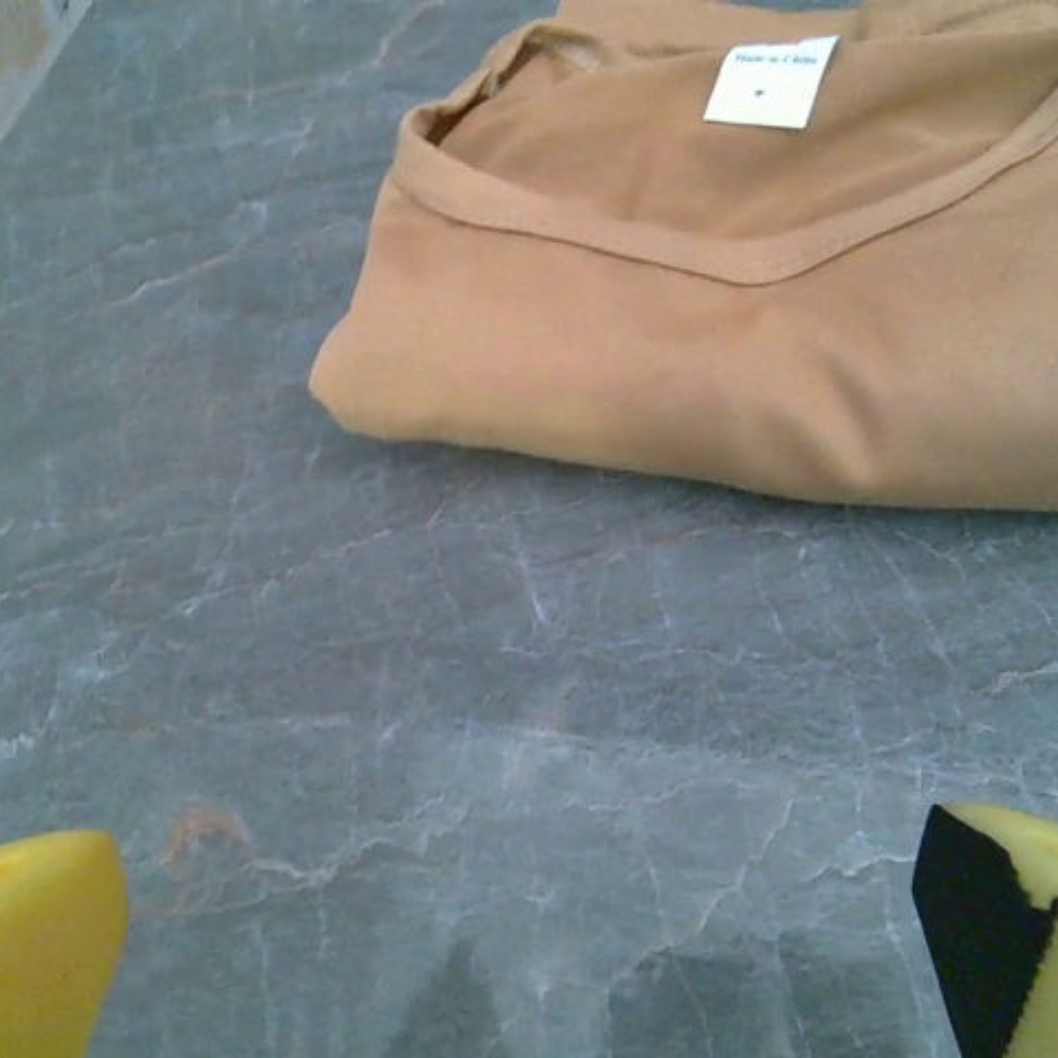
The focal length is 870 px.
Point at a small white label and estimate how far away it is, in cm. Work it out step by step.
Position in the image: (768, 82)
Opposite edges: (718, 75), (819, 84)
Size in pixels = √((819 − 718)² + (84 − 75)²) = 101 px
Actual size ≈ 2.4 cm
Depth = focal length × actual size ÷ size in pixels = 870 × 2.4 ÷ 101 = 20.7 cm
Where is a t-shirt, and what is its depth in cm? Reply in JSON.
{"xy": [935, 296], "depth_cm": 17.8}
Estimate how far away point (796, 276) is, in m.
0.193
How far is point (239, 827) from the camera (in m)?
0.184
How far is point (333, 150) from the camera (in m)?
0.292
